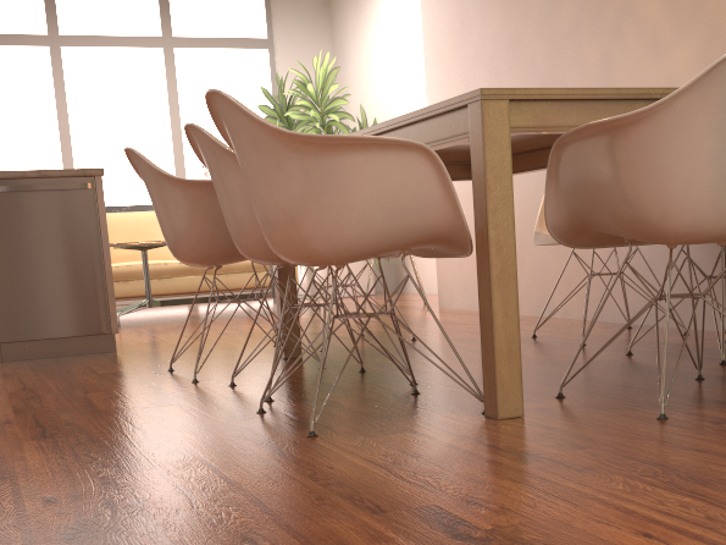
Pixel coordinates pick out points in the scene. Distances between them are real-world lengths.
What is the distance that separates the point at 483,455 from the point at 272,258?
4.49ft

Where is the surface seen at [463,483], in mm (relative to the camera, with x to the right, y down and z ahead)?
(188, 397, 2005)

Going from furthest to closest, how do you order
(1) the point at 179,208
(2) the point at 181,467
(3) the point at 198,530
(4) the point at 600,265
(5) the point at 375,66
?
(5) the point at 375,66, (4) the point at 600,265, (1) the point at 179,208, (2) the point at 181,467, (3) the point at 198,530

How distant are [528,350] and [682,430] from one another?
1.92m

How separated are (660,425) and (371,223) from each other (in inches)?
33.8

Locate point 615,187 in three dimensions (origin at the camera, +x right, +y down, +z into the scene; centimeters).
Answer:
(62, -21, 267)

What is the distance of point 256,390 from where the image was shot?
3.60 m

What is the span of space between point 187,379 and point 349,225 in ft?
5.20

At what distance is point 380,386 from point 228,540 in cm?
178

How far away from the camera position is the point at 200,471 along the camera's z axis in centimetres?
231

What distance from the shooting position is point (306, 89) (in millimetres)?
9491

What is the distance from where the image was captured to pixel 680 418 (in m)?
2.52

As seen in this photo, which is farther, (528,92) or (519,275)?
(519,275)

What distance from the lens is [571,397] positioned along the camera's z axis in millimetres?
2965

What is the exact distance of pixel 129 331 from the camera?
22.8 feet

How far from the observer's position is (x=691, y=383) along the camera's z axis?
3.08 metres

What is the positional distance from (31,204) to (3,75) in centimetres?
532

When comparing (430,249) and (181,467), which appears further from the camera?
(430,249)

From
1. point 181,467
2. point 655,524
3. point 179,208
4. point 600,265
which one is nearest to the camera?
point 655,524

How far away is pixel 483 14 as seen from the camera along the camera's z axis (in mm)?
6432

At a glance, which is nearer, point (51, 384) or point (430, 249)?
point (430, 249)

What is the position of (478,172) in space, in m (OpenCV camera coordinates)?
(0.29, -0.24, 2.69)

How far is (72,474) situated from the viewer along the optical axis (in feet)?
7.77
